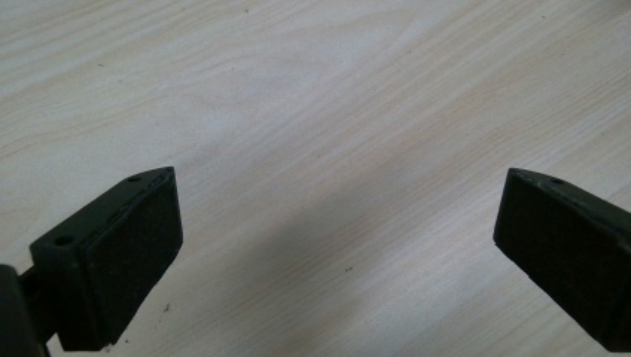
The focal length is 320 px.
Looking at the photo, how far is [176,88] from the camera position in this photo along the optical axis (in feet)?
0.502

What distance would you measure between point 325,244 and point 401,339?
2.10 inches

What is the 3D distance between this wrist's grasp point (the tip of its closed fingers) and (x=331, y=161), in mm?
43

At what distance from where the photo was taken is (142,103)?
0.150 m

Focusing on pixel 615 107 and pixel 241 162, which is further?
pixel 615 107

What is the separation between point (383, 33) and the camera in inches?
6.57

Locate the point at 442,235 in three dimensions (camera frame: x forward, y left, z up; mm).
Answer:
(151, -60, -27)

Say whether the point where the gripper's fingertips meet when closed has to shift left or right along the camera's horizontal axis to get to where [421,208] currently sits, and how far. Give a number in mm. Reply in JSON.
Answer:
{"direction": "right", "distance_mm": 40}

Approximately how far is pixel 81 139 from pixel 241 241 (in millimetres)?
87

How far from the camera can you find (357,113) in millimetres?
158

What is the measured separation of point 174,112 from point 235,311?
9.5 cm

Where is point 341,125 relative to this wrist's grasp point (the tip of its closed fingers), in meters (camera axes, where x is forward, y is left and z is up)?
(0.045, -0.003, 0.028)

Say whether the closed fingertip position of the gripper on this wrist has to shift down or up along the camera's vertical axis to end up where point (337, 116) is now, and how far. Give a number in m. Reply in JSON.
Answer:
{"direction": "up", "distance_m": 0.032}

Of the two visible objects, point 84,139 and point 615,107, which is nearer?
point 84,139

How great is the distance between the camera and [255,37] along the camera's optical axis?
160 mm

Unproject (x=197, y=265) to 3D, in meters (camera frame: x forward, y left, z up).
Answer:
(0.141, 0.052, -0.038)

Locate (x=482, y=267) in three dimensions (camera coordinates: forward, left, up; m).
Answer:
(0.150, -0.078, -0.041)

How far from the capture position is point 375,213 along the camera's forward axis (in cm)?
15.1

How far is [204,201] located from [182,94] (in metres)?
0.053

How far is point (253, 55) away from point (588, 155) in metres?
0.177

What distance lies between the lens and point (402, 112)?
0.525 feet

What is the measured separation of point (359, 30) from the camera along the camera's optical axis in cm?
16.6

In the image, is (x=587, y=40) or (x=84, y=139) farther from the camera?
(x=587, y=40)

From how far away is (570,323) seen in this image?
15.0 centimetres

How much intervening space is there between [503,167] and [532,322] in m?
0.073
